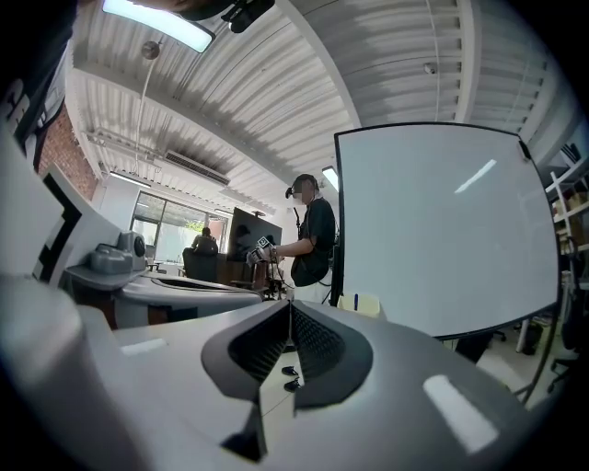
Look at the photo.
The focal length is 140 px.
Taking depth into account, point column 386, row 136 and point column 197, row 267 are 1.562 m apart.
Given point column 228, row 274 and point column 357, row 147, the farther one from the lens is point column 228, row 274.
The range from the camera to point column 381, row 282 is 0.405 m.
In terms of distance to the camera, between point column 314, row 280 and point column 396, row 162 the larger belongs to point column 314, row 280.
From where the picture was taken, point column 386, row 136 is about 0.482 m away.
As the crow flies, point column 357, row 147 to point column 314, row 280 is 0.788 m.
